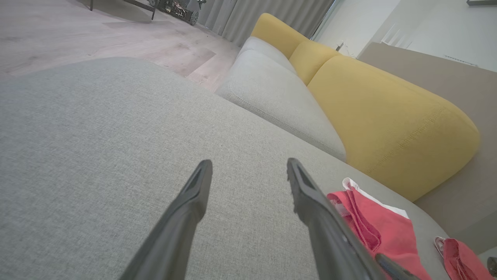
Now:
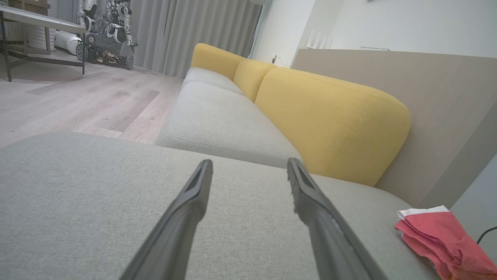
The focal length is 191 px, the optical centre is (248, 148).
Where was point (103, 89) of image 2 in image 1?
[167, 38]
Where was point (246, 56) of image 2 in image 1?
[309, 37]
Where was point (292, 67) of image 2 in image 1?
[358, 58]
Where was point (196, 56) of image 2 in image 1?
[258, 26]
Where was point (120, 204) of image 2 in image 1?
[196, 131]
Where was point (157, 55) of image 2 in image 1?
[221, 17]
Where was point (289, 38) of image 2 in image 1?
[364, 28]
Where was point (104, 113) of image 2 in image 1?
[165, 60]
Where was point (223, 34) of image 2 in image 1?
[292, 9]
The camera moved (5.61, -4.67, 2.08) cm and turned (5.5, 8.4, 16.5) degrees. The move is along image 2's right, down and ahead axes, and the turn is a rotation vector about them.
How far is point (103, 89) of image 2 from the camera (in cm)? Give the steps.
In image 1: (167, 38)
Lens distortion: small
With the camera's turn undone = (167, 38) rotated by (-5.5, -8.4, -16.5) degrees = (109, 85)
Shift in x = 109 - 103 = 6 px, too small to triangulate
Depth ≈ 172.7 cm
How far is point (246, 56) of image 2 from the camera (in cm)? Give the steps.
In image 1: (309, 37)
Lens distortion: small
With the camera's turn undone = (309, 37) rotated by (-5.5, -8.4, -16.5) degrees = (249, 55)
Shift in x = 249 - 246 = 3 px, too small to triangulate
Depth ≈ 359.5 cm
